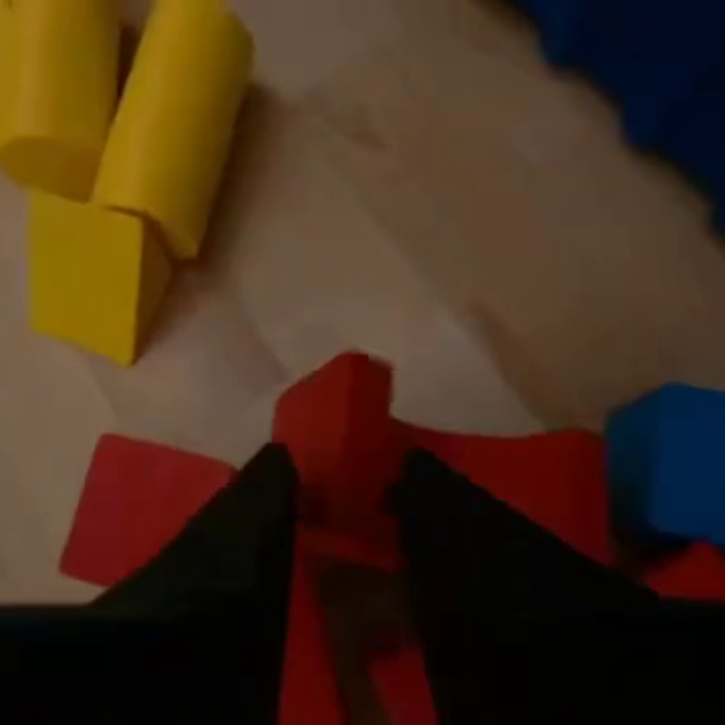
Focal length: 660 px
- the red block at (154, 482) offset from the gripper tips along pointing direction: 2.3 centimetres
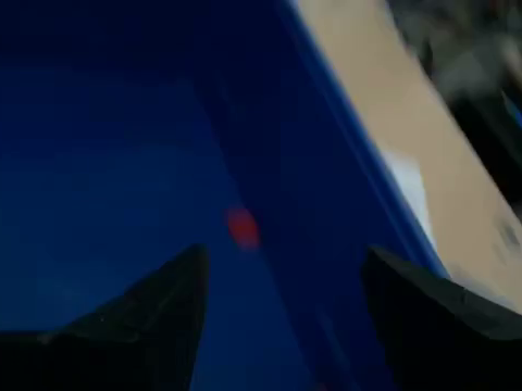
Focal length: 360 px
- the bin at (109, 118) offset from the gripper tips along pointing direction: 33.4 centimetres
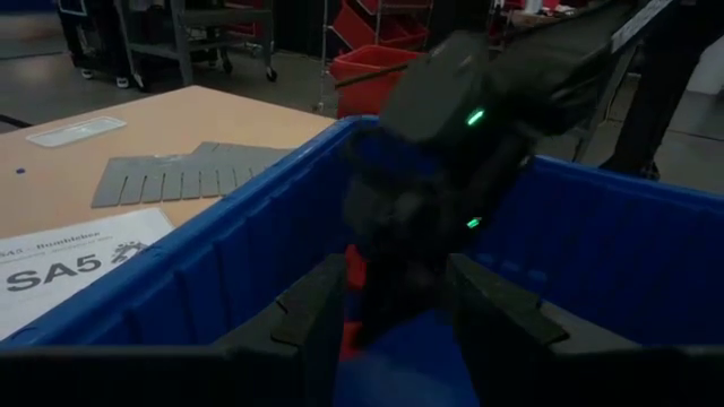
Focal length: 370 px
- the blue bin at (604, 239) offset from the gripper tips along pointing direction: 23.2 centimetres
